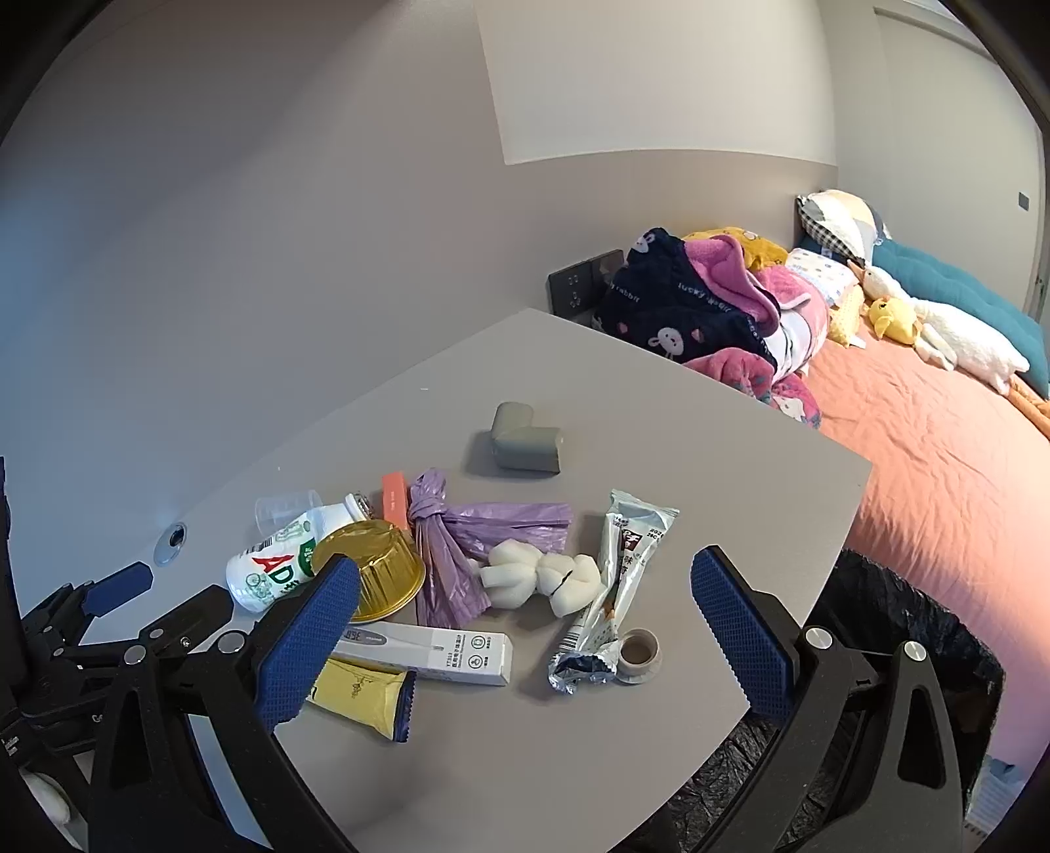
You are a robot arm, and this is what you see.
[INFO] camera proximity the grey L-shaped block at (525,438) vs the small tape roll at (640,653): small tape roll
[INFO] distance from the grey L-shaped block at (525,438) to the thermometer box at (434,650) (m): 0.18
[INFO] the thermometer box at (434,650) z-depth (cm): 20
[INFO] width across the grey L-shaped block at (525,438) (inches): 2
